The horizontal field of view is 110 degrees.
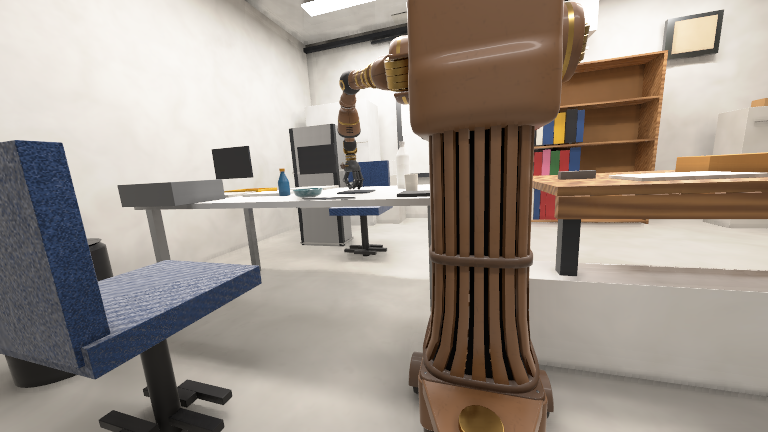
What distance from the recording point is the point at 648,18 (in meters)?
3.280

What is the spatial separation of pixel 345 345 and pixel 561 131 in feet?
12.079

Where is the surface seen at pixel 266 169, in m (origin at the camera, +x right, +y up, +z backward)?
(-1.609, 0.637, -3.688)

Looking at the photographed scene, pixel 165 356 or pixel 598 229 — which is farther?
pixel 598 229

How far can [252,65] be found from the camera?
3.453m

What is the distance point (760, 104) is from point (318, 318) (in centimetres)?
478.4

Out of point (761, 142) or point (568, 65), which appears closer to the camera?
point (568, 65)

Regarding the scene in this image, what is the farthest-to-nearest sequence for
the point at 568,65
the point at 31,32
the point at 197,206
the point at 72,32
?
the point at 72,32, the point at 31,32, the point at 197,206, the point at 568,65

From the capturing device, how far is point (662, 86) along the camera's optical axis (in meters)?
3.039

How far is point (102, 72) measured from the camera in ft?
6.659

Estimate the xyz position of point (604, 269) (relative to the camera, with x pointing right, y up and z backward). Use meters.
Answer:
(0.920, -0.223, -1.123)

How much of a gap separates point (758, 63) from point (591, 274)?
4451 millimetres

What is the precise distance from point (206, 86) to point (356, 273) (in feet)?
8.339

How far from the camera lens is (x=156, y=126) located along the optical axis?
7.814ft

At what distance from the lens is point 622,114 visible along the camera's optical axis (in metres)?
3.464

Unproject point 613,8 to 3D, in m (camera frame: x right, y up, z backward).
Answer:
(2.861, 2.587, -3.357)

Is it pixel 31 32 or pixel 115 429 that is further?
pixel 31 32

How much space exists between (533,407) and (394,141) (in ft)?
13.613

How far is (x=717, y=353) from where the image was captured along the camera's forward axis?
943 mm

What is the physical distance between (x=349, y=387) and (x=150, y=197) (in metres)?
1.362

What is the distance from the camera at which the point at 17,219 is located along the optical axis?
1.677 ft

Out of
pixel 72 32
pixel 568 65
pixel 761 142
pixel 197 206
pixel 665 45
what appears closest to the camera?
pixel 568 65

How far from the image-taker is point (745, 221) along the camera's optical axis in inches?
113.63
